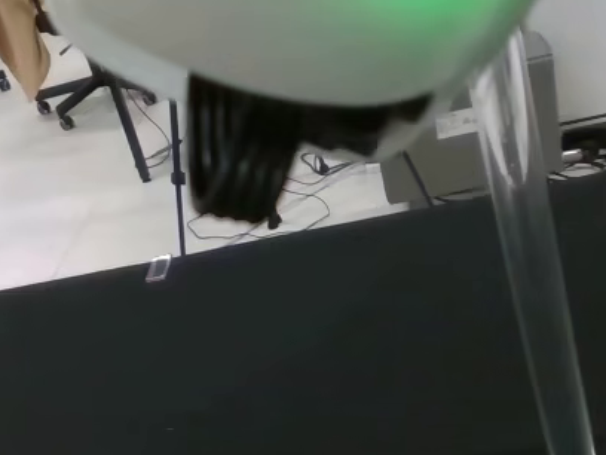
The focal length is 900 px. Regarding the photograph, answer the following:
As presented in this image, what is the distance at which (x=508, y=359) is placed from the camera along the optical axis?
604 millimetres

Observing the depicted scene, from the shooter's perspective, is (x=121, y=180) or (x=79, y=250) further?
(x=121, y=180)

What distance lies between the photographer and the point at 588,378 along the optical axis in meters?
0.57

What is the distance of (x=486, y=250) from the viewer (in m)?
0.74

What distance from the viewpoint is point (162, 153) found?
3501 mm

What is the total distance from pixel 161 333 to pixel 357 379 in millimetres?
195

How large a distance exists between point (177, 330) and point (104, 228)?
2340mm

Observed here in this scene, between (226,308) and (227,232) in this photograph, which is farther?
(227,232)

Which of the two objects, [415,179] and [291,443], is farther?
[415,179]

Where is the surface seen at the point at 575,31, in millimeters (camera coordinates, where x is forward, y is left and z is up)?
(2397, -702, 503)

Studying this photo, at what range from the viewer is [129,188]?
327.3 cm

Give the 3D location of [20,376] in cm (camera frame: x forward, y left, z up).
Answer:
(72.9, 22.9, -12.1)

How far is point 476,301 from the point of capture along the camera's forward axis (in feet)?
2.22

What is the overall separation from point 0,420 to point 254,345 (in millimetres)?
199

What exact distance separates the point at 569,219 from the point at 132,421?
0.39 meters

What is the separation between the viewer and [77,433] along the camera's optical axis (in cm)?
64.0

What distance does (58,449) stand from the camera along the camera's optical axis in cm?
62.7
